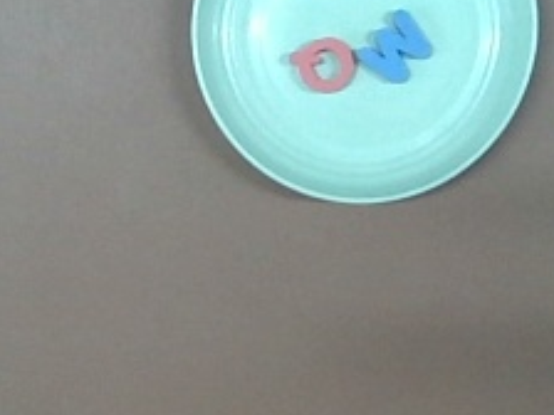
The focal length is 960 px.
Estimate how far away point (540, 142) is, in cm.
58.7
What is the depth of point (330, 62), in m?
0.577
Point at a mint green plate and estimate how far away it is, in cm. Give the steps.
Location: (369, 151)
Endpoints: (191, 28), (540, 28)
Size in pixels = 540 - 191 = 349 px
Physical size ~ 20.1 cm
Distance = focal length * physical size / size in pixels = 960 * 20.1 / 349 = 55.3 cm
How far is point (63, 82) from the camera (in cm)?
59.0
